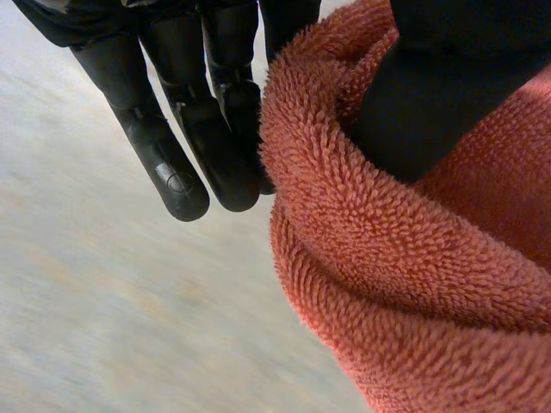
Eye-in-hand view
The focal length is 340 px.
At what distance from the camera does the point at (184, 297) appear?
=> Roughly 0.484 m from the viewpoint.
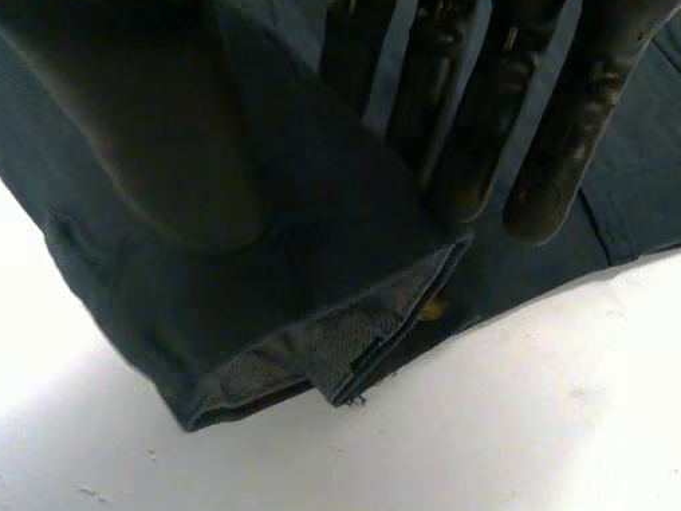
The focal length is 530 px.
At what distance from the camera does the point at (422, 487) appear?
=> Roughly 0.164 m from the viewpoint.
